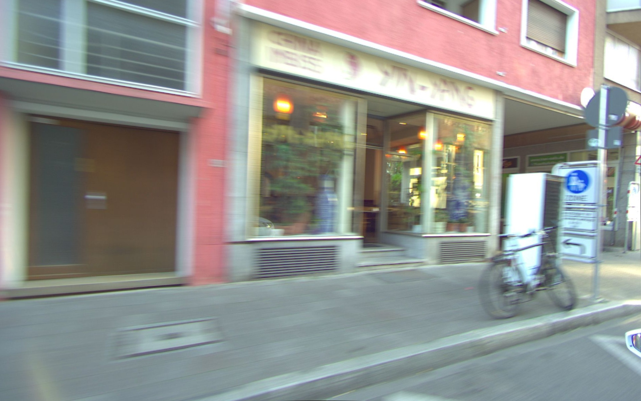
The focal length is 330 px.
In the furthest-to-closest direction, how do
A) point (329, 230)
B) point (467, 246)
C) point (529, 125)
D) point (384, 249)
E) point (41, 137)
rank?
point (529, 125)
point (467, 246)
point (384, 249)
point (329, 230)
point (41, 137)

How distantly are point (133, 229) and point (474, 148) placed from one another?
24.0 feet

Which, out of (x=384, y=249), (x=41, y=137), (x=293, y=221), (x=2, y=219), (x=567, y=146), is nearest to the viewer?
(x=2, y=219)

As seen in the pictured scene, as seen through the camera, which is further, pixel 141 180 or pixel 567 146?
pixel 567 146

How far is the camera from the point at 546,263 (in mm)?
4590

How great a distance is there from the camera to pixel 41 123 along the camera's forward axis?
13.8ft

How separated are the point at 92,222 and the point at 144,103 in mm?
1699

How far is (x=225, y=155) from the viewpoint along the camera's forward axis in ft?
16.2

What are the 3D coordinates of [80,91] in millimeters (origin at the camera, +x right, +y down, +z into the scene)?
(-2746, -1215, 3718)

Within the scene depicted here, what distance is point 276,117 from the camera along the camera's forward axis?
5.76m

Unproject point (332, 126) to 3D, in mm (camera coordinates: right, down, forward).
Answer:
(178, -1318, 5936)

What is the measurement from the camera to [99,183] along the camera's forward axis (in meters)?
4.44

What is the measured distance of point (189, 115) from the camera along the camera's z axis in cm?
456

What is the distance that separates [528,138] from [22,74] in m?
16.1

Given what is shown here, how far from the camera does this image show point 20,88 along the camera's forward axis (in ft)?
12.0

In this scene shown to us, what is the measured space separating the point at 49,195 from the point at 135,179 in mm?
986

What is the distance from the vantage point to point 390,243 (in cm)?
729

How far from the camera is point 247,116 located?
505 cm

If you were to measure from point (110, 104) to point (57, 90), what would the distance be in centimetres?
54

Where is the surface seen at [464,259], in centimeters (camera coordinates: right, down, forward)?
(316, 121, 737)

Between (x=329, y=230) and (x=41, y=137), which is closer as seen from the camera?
(x=41, y=137)

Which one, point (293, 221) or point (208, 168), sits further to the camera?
point (293, 221)

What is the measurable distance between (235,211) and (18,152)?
2693 millimetres
